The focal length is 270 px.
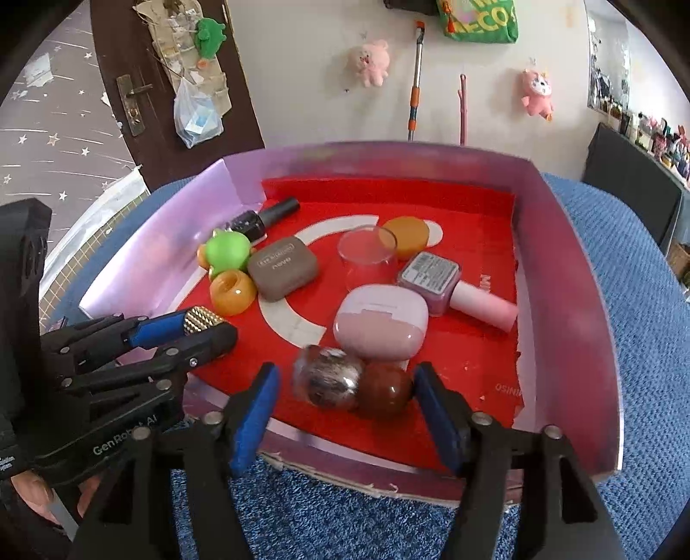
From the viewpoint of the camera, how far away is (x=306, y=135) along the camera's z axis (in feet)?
4.024

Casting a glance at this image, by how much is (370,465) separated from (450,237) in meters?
0.174

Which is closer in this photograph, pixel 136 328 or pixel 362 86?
pixel 136 328

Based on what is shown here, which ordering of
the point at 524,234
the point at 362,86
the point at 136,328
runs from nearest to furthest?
the point at 136,328, the point at 524,234, the point at 362,86

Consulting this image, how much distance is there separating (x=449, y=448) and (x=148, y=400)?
107 mm

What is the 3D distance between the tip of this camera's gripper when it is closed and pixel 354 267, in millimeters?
64

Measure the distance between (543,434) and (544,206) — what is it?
0.148 m

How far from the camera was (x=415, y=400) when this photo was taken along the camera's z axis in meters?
0.127

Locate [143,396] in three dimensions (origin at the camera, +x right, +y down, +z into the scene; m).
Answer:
(-0.078, 0.038, 0.075)

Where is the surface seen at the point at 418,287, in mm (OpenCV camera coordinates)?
(43, -7, 153)

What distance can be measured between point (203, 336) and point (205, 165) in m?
1.135

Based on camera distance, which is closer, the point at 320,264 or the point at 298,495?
the point at 298,495

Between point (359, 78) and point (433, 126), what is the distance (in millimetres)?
412

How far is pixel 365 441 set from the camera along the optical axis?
11.8 cm

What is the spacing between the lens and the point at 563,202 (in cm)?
22.6

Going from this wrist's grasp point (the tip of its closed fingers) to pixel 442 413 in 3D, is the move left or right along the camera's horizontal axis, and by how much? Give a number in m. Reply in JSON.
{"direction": "right", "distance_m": 0.032}

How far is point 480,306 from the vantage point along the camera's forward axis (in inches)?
5.45

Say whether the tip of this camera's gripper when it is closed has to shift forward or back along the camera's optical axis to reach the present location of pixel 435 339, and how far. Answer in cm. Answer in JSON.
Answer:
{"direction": "forward", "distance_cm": 1.9}

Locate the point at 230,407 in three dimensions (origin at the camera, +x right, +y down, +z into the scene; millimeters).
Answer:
(-40, 38, 80)

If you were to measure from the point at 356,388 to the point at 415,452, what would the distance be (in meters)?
0.045

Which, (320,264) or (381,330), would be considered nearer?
(381,330)

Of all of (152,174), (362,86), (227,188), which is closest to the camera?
(227,188)

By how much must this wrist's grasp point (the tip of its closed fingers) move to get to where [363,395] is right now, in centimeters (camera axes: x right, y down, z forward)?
(0.7, 0.5, -1.9)

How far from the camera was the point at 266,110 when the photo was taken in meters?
1.131

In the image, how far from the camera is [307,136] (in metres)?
1.230

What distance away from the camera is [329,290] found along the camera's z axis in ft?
0.615

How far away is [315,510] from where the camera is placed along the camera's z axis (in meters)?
0.100
